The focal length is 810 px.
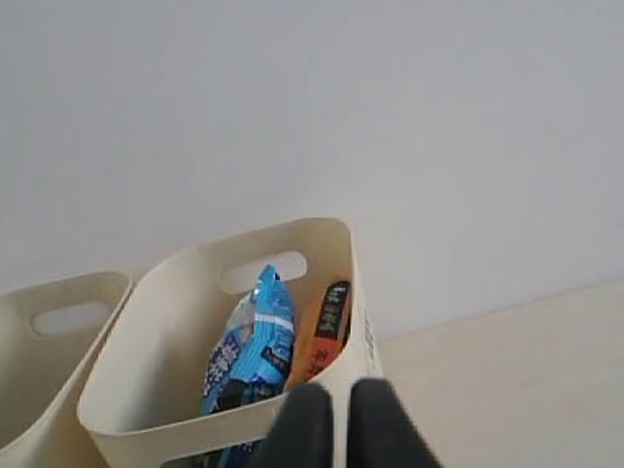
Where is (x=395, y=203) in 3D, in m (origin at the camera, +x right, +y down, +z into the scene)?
(0.071, -0.026, 0.681)

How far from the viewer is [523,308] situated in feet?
2.351

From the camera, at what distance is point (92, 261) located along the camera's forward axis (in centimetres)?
70.9

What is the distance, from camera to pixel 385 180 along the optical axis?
67.1 centimetres

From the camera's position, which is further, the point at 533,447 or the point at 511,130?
the point at 511,130

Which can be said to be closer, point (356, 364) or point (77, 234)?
point (356, 364)

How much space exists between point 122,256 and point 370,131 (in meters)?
0.242

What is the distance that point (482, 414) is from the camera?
607 mm

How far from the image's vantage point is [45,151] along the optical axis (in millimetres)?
664

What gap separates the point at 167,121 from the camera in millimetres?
650

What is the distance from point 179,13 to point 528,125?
0.287 meters

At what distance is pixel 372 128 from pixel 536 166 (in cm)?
14.1

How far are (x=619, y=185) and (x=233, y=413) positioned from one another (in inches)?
15.63

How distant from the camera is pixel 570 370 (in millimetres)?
621

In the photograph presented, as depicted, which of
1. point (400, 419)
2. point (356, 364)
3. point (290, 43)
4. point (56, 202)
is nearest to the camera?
point (400, 419)

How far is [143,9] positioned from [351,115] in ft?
0.581

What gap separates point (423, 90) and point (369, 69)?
47 millimetres

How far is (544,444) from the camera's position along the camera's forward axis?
21.99 inches

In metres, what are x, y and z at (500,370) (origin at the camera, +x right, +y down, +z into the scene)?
(0.152, 0.110, 0.646)

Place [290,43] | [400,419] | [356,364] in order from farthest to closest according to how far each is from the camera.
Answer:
[290,43]
[356,364]
[400,419]

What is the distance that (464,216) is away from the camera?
68.5 centimetres

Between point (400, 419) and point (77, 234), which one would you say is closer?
point (400, 419)

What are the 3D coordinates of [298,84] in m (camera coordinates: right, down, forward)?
(-0.010, -0.118, 0.633)
